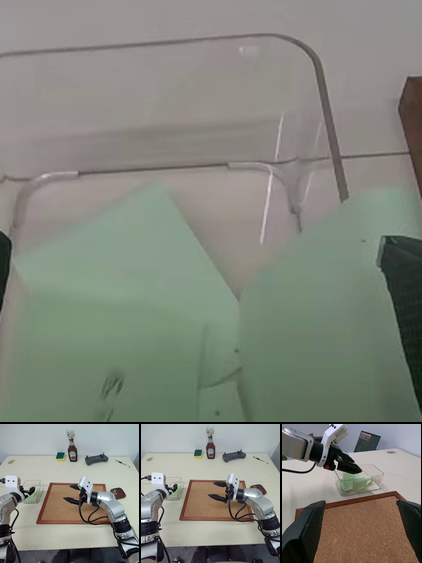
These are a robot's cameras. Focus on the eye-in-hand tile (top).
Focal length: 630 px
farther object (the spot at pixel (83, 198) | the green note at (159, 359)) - The spot at pixel (83, 198).
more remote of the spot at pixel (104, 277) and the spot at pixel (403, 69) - The spot at pixel (403, 69).
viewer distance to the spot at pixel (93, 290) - 0.191 m.
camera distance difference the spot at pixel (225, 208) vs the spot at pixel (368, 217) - 0.076 m.
